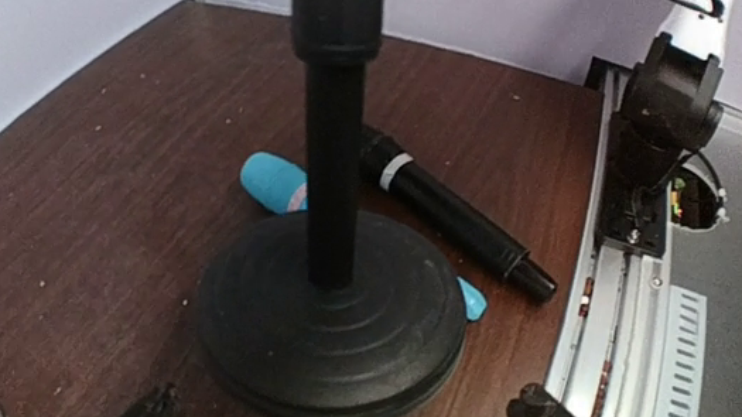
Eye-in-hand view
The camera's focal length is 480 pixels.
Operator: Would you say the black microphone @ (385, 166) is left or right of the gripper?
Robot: From what I can see, right.
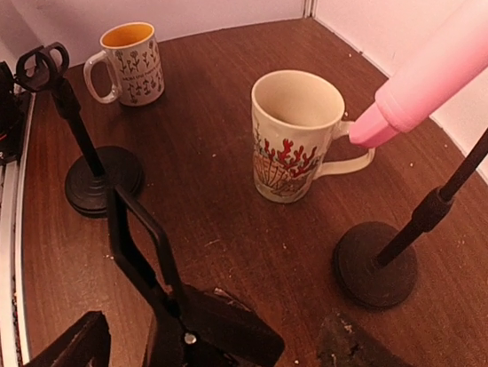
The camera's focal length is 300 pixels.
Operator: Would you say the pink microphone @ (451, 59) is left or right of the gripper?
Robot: From what I can see, right.
